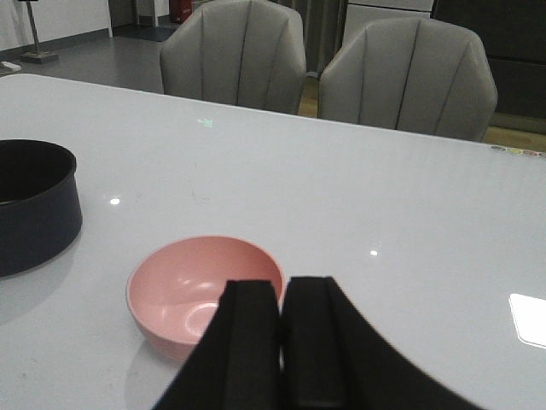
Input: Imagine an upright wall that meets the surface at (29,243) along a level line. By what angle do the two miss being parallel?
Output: 4 deg
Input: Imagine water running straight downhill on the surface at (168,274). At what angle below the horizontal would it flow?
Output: 62 deg
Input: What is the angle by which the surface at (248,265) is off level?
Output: 69 deg
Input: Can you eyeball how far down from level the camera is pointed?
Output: 32 deg
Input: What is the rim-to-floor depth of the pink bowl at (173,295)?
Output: 48 millimeters
